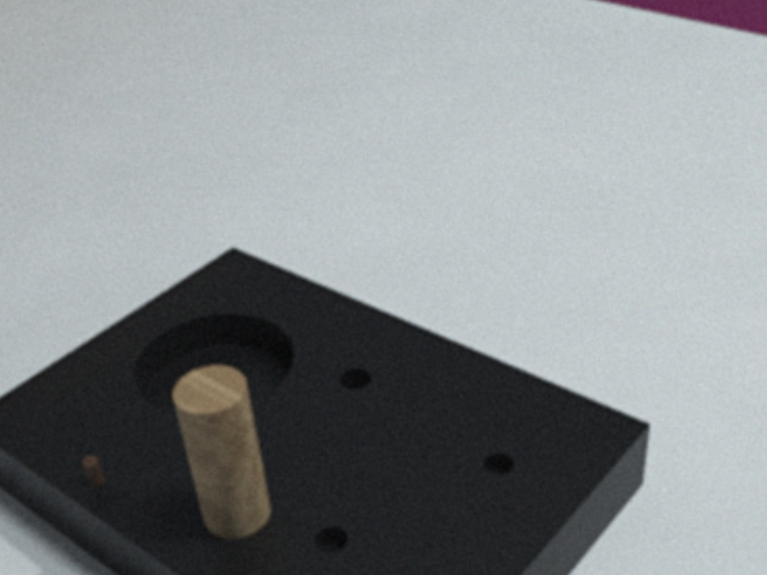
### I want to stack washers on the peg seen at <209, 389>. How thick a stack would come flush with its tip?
4.5 centimetres

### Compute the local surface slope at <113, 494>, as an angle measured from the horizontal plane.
0 degrees

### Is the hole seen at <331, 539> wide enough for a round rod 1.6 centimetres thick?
No

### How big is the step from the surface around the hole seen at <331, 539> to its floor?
0.6 centimetres

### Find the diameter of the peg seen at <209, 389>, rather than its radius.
1.8 centimetres

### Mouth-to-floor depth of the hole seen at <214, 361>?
1.3 centimetres

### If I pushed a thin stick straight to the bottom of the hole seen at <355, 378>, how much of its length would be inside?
0.8 centimetres

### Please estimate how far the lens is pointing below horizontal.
35 degrees

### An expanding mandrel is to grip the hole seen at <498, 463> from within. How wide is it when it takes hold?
0.9 centimetres

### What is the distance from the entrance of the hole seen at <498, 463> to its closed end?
0.6 centimetres

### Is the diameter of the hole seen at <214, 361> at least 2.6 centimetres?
Yes

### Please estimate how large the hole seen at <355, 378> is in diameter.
1.0 centimetres

